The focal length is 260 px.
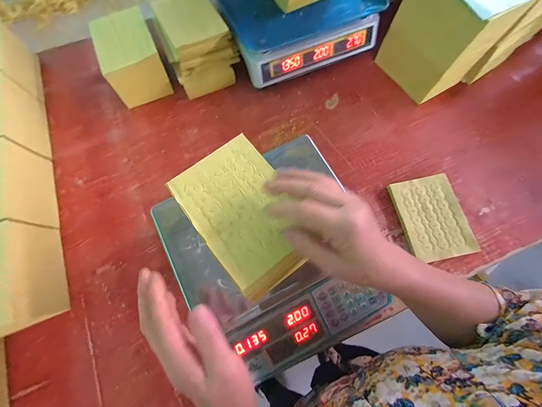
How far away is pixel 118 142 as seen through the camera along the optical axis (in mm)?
576

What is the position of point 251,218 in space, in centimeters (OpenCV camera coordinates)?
(-2.3, 1.8, 30.3)

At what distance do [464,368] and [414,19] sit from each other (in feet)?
1.83

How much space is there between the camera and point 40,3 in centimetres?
184.7

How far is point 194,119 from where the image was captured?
1.935ft

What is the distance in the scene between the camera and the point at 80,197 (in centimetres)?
53.8

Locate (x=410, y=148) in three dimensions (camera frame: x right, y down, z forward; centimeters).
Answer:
(29.6, -11.8, 55.0)

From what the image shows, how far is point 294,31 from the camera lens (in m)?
0.56

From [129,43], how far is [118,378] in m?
0.63

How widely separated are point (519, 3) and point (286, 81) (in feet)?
1.37

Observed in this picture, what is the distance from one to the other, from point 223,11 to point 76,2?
7.050ft

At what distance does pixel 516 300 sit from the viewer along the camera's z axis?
1.005 ft

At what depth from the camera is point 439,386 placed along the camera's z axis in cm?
23.6

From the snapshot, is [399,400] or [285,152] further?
[285,152]

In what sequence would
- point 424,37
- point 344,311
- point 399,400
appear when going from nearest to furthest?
point 399,400, point 344,311, point 424,37

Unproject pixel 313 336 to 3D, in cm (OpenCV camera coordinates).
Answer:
(6.7, 21.0, 40.8)

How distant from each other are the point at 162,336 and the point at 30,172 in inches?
18.92

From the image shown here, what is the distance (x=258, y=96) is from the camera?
604 millimetres

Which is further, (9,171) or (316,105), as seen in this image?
(316,105)

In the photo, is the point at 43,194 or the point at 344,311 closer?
the point at 344,311

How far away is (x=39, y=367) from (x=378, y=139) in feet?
2.49

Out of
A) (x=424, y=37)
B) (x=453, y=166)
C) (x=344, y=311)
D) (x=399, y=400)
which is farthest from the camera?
(x=453, y=166)

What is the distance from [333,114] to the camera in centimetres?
58.8
